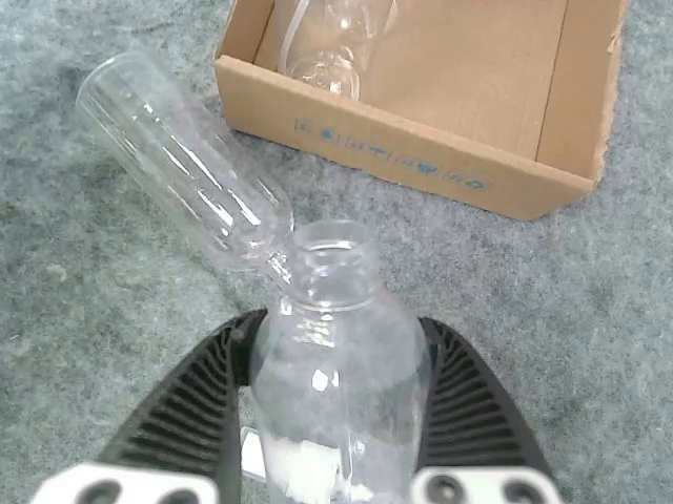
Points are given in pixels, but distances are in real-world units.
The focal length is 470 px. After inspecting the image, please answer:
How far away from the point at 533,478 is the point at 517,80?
0.224 metres

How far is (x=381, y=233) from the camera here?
0.227 metres

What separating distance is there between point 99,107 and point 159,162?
0.039 metres

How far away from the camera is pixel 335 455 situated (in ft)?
0.394

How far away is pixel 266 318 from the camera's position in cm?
13.3

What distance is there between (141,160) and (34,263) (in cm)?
6.4

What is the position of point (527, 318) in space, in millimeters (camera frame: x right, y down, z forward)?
(87, 32, 229)

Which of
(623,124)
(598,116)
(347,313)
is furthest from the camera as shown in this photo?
(623,124)

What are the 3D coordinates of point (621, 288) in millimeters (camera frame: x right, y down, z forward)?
(139, 18, 240)

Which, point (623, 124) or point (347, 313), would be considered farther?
point (623, 124)

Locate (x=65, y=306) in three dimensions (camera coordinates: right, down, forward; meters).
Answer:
(-0.120, 0.023, 0.205)

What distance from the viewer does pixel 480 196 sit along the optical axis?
222 millimetres

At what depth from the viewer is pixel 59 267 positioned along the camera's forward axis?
20.7cm

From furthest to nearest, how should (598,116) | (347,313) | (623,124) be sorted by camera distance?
(623,124) > (598,116) > (347,313)

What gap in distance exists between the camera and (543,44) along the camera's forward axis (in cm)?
25.7

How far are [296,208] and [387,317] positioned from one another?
0.112m

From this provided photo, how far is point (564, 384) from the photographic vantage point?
225 millimetres

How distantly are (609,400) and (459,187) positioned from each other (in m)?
0.125

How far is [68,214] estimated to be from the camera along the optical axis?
21.2 centimetres

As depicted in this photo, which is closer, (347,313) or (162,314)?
(347,313)

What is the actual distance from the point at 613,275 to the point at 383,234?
12.0cm

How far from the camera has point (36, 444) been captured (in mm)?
193
